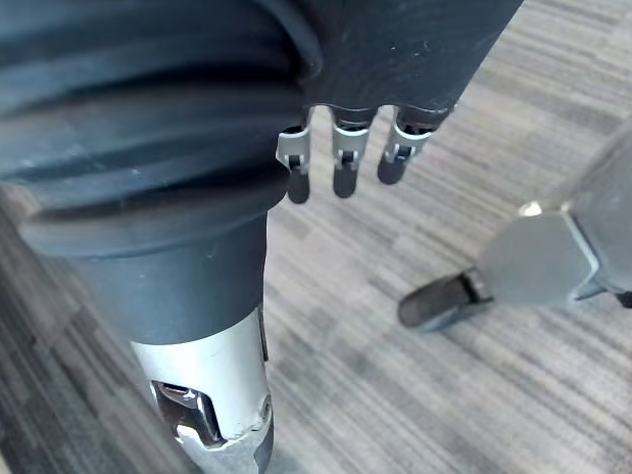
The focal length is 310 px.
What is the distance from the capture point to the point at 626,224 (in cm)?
12.7

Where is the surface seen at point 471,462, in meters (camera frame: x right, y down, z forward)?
(0.212, 0.308, 0.411)

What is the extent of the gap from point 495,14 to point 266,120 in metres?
0.059

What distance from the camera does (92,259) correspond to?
0.173ft

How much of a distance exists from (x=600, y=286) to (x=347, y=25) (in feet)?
0.587

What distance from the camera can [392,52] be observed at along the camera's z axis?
3.06 inches

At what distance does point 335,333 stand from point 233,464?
0.401m

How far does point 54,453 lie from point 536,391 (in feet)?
2.883

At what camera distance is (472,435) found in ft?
1.379

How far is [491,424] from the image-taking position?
419mm

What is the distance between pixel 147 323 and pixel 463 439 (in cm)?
50.8

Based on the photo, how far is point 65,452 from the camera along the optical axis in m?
0.574

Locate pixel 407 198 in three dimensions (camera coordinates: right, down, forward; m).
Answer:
(0.154, -0.065, 0.526)

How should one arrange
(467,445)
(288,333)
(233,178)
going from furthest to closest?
(288,333) > (467,445) > (233,178)

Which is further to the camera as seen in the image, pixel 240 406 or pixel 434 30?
pixel 240 406

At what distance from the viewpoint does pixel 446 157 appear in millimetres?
524

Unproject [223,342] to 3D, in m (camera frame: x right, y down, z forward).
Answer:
(-0.022, 0.025, 0.070)

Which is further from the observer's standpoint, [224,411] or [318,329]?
[318,329]

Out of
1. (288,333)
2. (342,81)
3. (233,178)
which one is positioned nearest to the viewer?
(233,178)

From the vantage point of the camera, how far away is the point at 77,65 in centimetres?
4.0

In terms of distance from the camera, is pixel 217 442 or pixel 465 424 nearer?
pixel 217 442

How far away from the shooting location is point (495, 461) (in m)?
0.405

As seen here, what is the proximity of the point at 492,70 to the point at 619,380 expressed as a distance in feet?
1.649
